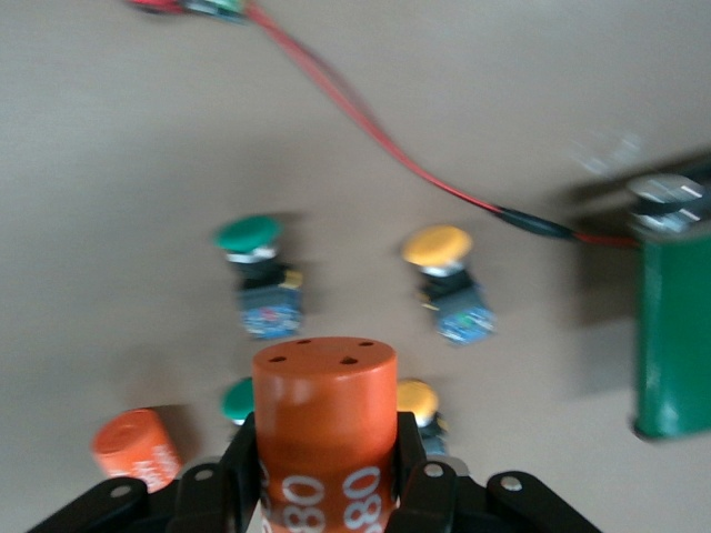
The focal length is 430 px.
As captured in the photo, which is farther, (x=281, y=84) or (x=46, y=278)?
(x=46, y=278)

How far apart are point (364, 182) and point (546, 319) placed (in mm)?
174

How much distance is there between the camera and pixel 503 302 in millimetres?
318

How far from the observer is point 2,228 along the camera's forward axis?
0.911 feet

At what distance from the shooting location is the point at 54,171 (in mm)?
263

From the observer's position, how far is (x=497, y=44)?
243mm

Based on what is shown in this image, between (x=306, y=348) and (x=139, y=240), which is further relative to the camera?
(x=139, y=240)

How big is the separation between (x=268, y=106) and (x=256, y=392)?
18.4 cm

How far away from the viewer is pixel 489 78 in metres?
0.251

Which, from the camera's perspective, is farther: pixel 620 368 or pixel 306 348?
pixel 620 368

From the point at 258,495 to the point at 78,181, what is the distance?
230 mm

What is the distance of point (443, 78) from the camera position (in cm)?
25.0

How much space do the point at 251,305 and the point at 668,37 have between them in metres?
0.293

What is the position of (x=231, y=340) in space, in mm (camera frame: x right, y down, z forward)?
(-96, 52, 323)

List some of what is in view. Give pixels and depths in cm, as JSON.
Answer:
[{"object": "green-capped button", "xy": [259, 272], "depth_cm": 27.1}, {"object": "upright orange cylinder", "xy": [326, 429], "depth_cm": 11.7}, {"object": "yellow-capped button", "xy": [444, 279], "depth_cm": 27.7}]

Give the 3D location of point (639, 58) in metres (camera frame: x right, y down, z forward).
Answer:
(0.164, -0.125, 0.249)

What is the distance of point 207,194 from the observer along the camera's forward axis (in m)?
0.274

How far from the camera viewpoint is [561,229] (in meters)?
0.288
